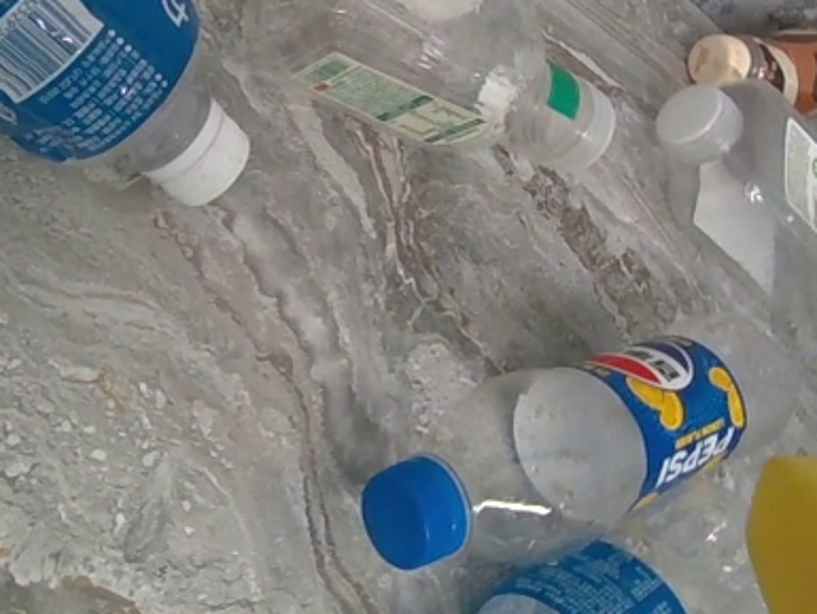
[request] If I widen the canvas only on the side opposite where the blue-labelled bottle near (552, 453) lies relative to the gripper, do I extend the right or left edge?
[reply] left
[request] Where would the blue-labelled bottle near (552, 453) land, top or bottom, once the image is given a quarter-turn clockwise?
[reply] bottom
